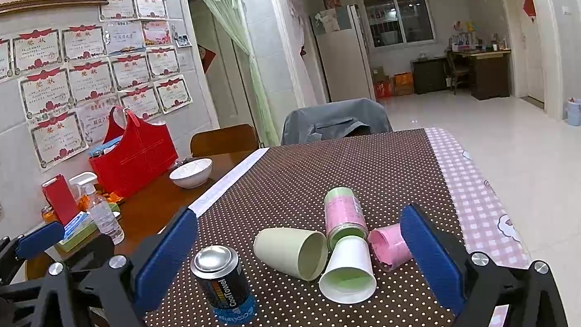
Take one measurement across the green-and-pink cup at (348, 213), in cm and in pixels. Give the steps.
Real size: about 6.4 cm
Endpoints: (325, 221), (362, 210)
Size in pixels = sqrt((362 - 325)^2 + (221 - 210)^2) = 39 px
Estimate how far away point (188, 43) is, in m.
1.633
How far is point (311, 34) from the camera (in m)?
3.724
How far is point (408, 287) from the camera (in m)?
0.281
